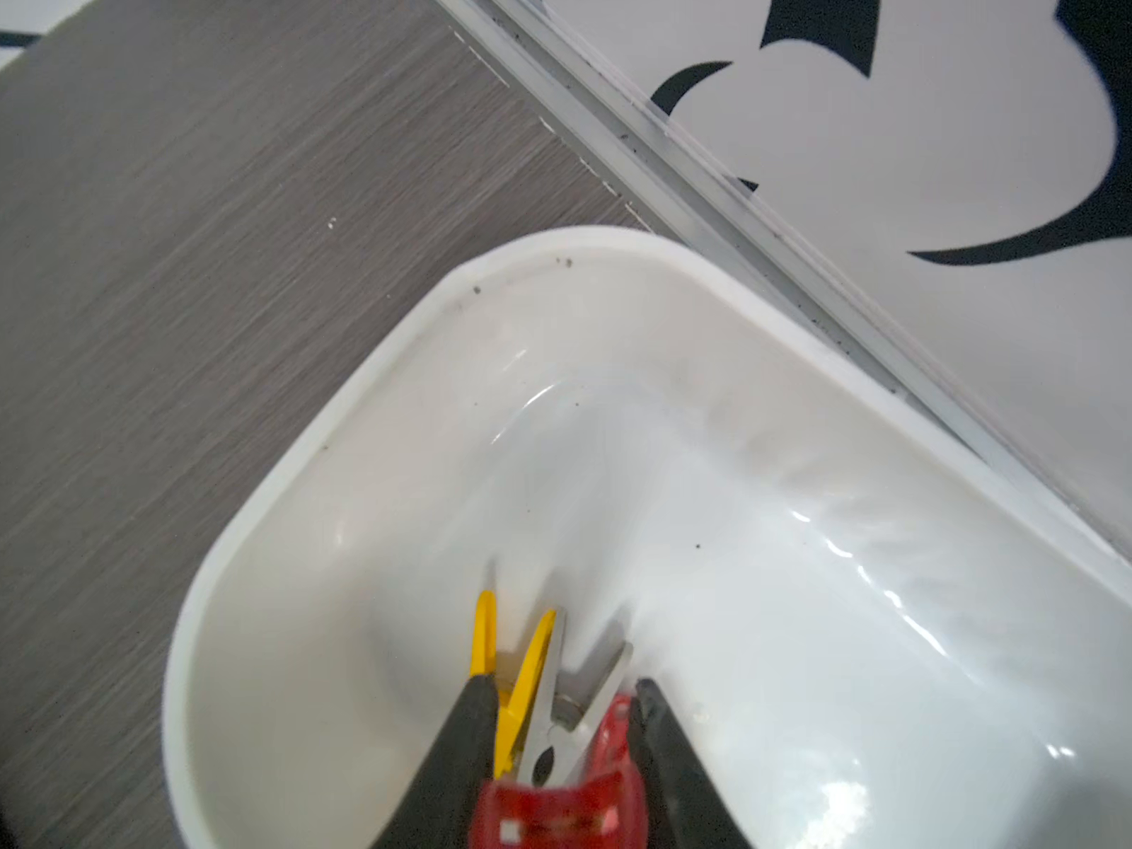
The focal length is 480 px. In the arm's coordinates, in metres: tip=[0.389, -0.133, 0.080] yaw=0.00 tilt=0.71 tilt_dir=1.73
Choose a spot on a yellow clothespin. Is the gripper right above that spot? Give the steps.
Yellow clothespin: pixel (526, 685)
Where the gripper would land: (605, 643)
Error right in the picture ≈ -0.022 m
Error up in the picture ≈ -0.009 m
Picture right, in the arm's axes = (cos(yaw), sin(yaw)) = (cos(0.00), sin(0.00)) = (1.000, 0.000)
Picture up, in the arm's axes = (-sin(yaw), cos(yaw)) = (0.000, 1.000)
Move = error right · picture right + error up · picture up = -0.022 · (1.000, 0.000) + (-0.009) · (0.000, 1.000) = (-0.022, -0.009) m
New position = tip + move = (0.389, -0.133) + (-0.022, -0.009) = (0.367, -0.142) m
Length of the move = √((-0.022)² + (-0.009)²) = 0.024 m
Lined up (within 0.02 m)? 0.024 ≥ 0.02, so no
